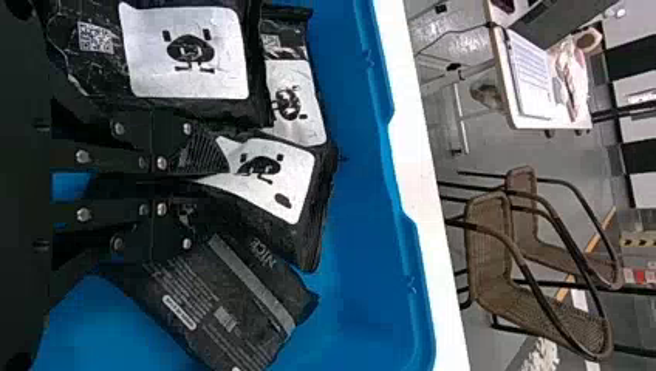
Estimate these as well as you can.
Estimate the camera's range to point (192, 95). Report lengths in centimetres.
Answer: 19.1 cm.
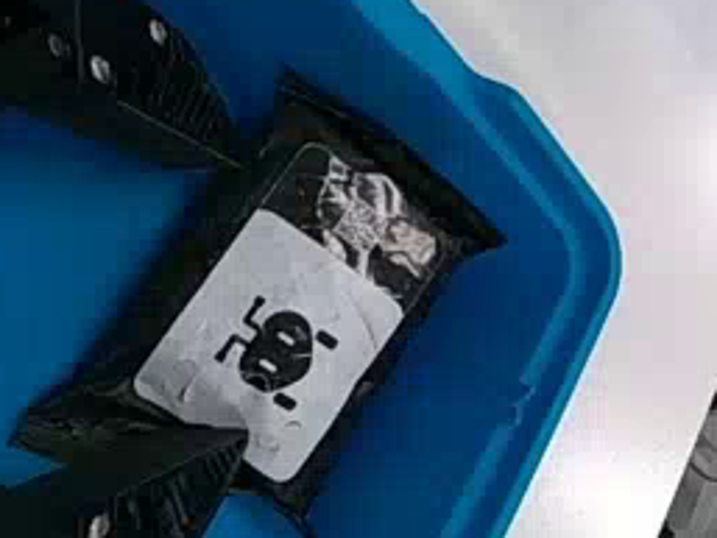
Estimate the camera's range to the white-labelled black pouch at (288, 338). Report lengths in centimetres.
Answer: 18.7 cm.
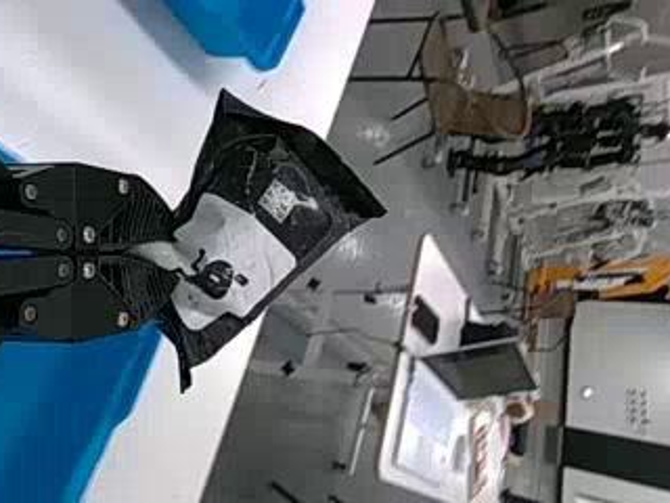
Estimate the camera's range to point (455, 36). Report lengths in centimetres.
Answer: 345.2 cm.
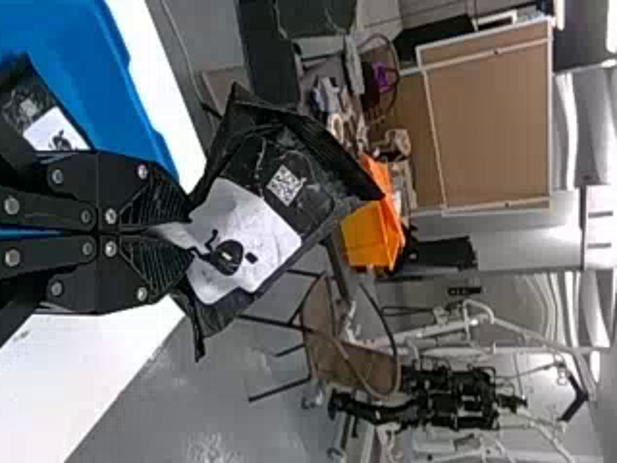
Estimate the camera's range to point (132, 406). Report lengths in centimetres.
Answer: 151.4 cm.
